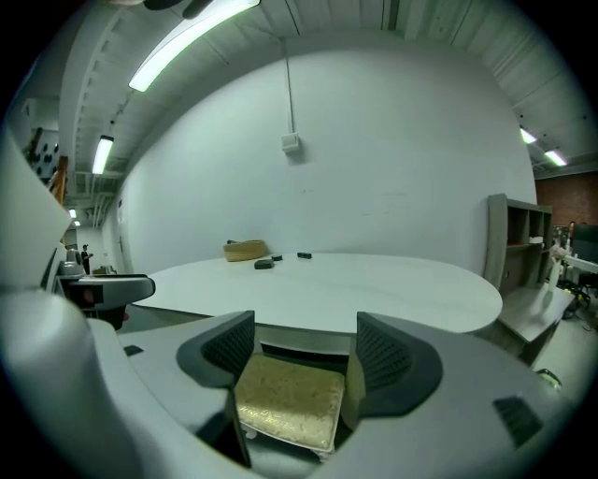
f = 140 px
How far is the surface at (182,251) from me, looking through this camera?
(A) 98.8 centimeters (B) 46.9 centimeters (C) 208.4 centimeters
A

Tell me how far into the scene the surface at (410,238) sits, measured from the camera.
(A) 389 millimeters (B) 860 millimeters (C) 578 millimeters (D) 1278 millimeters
C

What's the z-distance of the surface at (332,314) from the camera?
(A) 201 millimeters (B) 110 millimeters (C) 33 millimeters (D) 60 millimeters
A

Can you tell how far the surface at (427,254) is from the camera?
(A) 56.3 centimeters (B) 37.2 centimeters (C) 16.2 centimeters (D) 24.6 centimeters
A

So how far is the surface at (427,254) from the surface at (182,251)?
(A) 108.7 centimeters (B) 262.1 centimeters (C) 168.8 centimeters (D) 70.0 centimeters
C

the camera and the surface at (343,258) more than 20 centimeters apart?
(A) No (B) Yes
B

